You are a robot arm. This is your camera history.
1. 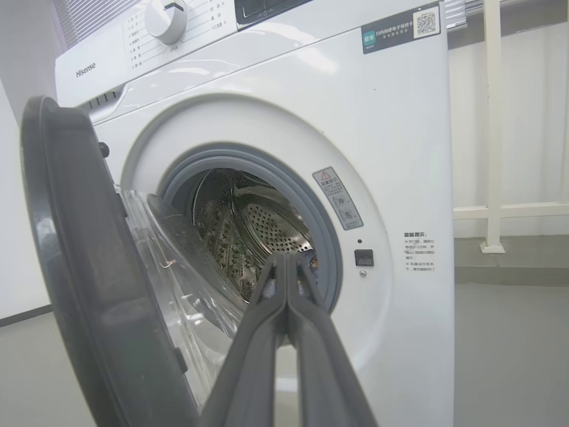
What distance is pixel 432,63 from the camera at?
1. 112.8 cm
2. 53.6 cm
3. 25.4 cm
3.
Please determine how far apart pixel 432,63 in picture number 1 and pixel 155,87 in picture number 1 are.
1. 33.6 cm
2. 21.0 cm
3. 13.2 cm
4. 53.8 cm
1.
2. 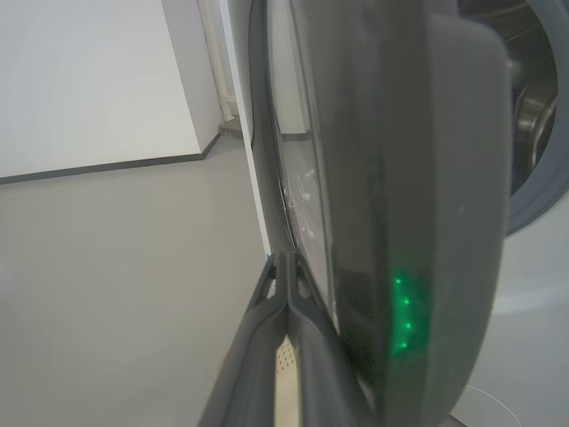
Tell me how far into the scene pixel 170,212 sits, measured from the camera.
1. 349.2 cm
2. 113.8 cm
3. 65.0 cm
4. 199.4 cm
2.
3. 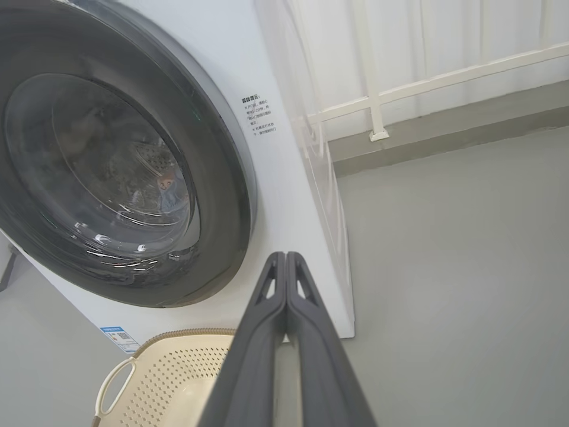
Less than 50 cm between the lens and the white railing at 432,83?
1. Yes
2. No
2.
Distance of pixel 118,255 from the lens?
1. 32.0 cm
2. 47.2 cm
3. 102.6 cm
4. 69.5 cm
2.
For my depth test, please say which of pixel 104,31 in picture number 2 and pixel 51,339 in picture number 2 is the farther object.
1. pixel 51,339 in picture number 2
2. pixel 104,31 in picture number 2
2.
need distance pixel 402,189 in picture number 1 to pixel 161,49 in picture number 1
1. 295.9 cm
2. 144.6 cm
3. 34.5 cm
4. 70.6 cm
3.
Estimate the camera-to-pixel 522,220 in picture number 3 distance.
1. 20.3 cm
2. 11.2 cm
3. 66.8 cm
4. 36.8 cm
3.
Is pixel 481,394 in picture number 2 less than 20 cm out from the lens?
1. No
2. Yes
1.
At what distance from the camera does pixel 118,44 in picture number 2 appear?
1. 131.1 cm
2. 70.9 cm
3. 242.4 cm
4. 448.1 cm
1.
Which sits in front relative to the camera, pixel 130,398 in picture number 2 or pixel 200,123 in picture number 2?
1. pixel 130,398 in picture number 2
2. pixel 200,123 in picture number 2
1.
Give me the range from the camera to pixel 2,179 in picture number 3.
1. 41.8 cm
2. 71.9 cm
1.
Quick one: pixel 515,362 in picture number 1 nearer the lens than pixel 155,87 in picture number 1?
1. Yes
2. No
2.
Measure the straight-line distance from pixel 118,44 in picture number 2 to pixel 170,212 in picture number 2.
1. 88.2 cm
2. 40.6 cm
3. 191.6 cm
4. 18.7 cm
1.
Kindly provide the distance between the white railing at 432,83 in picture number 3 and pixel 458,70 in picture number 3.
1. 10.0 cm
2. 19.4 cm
1.
